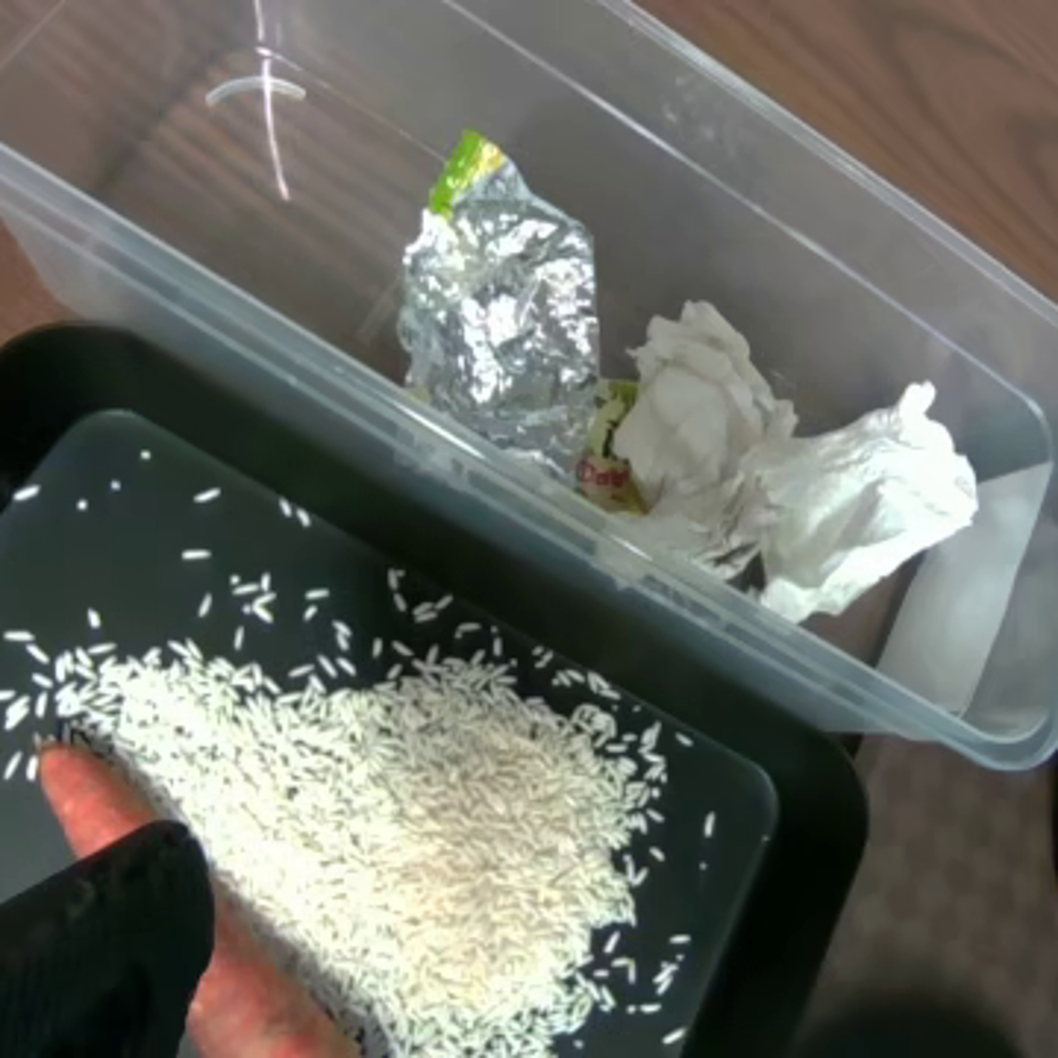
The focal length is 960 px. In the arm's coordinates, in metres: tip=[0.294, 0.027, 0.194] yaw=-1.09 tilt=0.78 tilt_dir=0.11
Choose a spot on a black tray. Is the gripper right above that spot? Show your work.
Black tray: at (83, 412)
Spot straight below the gripper: (398, 812)
Offset right in the picture ≈ -0.096 m
Offset up in the picture ≈ 0.109 m
Picture right, in the arm's axes = (cos(yaw), sin(yaw)) = (cos(-1.09), sin(-1.09)) = (0.462, -0.887)
Picture up, in the arm's axes = (-sin(yaw), cos(yaw)) = (0.887, 0.462)
Move = offset right · picture right + offset up · picture up = -0.096 · (0.462, -0.887) + 0.109 · (0.887, 0.462) = (0.052, 0.136) m
Target = tip + move = (0.294, 0.027) + (0.052, 0.136) = (0.346, 0.163) m
Distance to move = √(0.052² + 0.136²) = 0.146 m
Lined up (within 0.02 m)? 0.146 ≥ 0.02, so no
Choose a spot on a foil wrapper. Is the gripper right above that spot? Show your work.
Foil wrapper: at (501, 260)
Spot straight below the gripper: (398, 812)
Offset right in the picture ≈ 0.013 m
Offset up in the picture ≈ 0.160 m
Picture right, in the arm's axes = (cos(yaw), sin(yaw)) = (cos(-1.09), sin(-1.09)) = (0.462, -0.887)
Picture up, in the arm's axes = (-sin(yaw), cos(yaw)) = (0.887, 0.462)
Move = offset right · picture right + offset up · picture up = 0.013 · (0.462, -0.887) + 0.160 · (0.887, 0.462) = (0.148, 0.062) m
Target = tip + move = (0.294, 0.027) + (0.148, 0.062) = (0.442, 0.089) m
Distance to move = √(0.148² + 0.062²) = 0.160 m
Lined up (within 0.02 m)? 0.160 ≥ 0.02, so no
